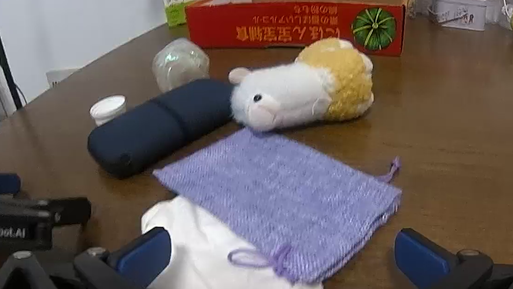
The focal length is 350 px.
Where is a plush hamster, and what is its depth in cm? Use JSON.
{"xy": [328, 84], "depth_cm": 26.2}
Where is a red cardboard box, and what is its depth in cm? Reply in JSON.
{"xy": [250, 15], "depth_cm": 46.8}
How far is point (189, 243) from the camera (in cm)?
17.9
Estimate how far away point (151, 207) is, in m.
0.223
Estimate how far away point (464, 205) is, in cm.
20.3
